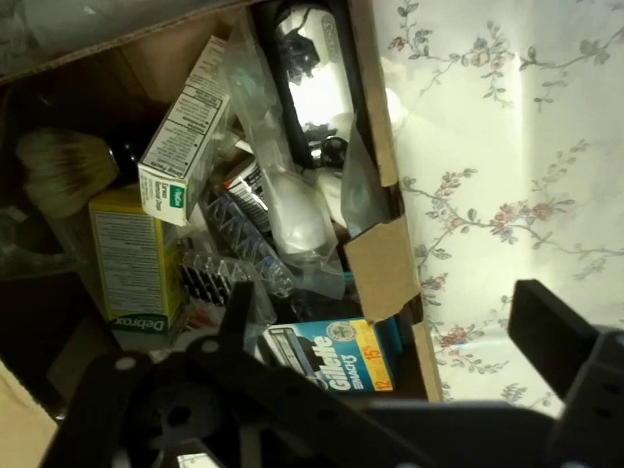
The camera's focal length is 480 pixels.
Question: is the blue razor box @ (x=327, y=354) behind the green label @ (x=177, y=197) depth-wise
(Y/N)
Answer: Y.

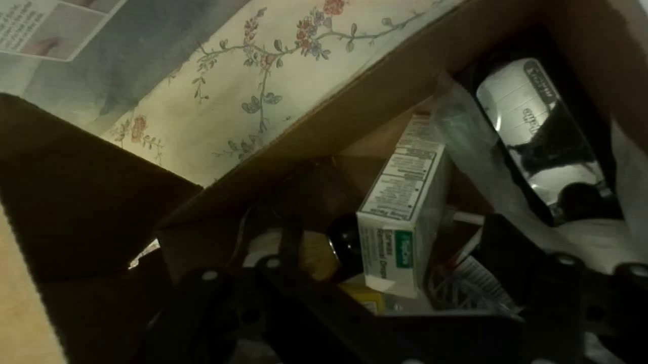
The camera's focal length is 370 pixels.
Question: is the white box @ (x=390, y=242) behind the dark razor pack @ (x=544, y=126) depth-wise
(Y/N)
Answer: N.

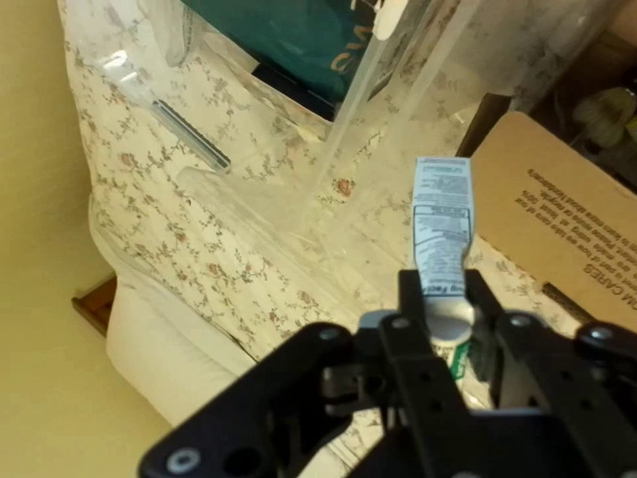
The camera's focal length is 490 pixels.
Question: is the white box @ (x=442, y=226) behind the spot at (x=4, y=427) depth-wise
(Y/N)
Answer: N.

